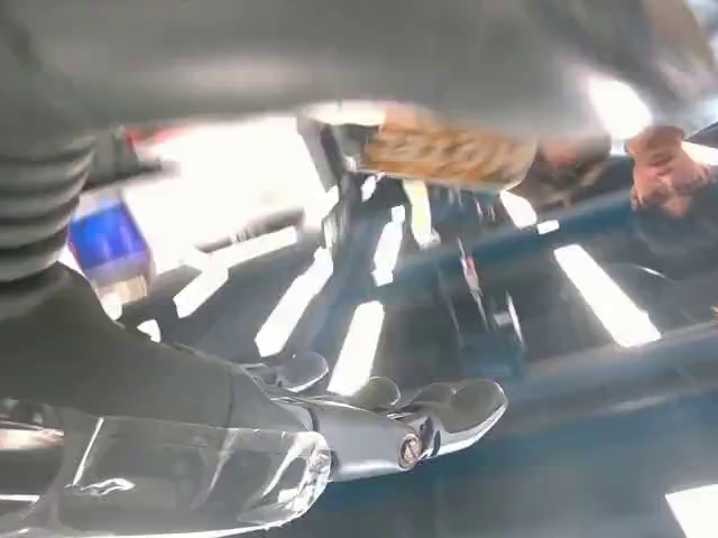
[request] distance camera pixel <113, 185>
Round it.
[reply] 1.2 metres
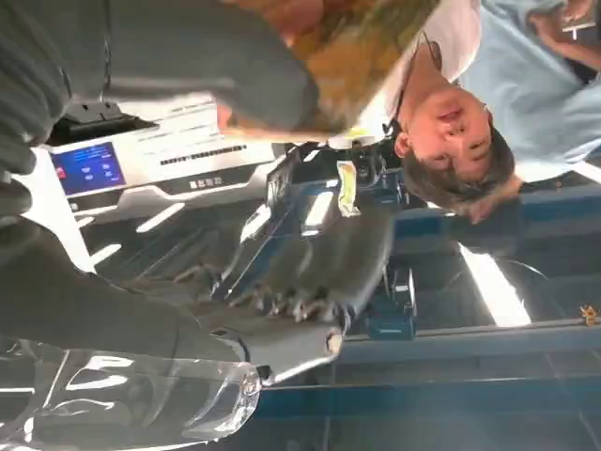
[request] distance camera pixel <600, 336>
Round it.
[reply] 2.1 metres
